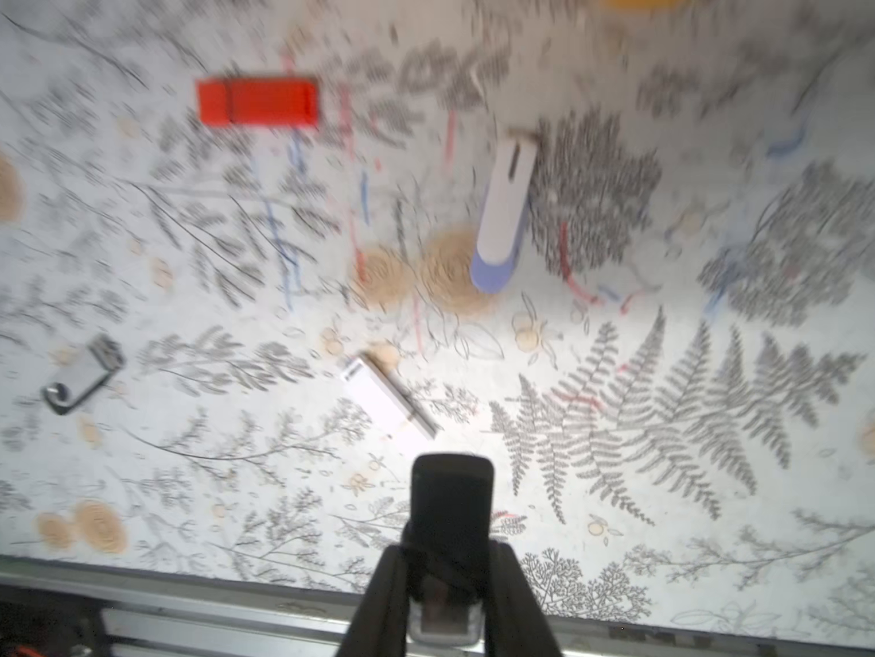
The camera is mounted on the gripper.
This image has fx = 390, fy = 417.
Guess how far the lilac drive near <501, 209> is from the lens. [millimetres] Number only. 162
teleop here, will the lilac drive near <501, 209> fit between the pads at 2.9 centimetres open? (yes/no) yes
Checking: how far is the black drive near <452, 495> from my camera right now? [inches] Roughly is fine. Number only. 3
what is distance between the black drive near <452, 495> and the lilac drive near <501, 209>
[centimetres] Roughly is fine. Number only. 12
